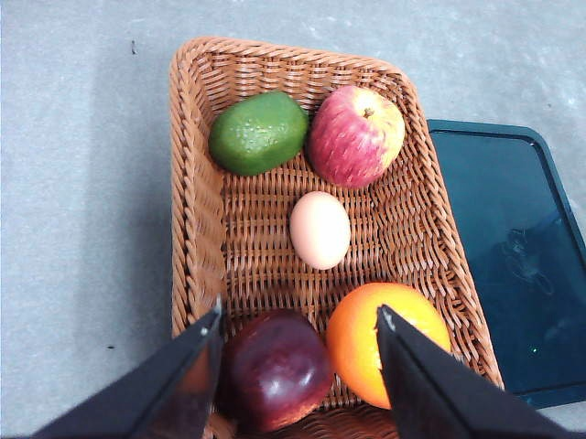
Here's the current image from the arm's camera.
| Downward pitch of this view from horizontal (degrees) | 62 |
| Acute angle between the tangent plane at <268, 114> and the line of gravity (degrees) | 81 |
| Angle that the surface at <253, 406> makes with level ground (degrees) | 49 |
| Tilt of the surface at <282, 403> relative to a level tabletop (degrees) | 34 |
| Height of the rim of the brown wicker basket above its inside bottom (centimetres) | 5.4 |
